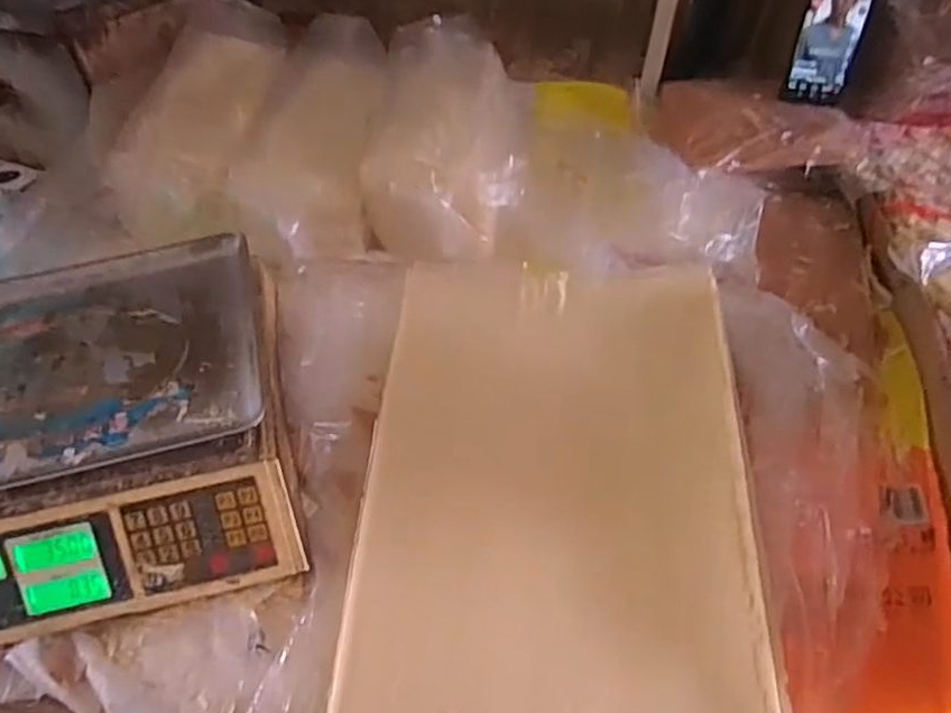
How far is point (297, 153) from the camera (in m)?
0.677
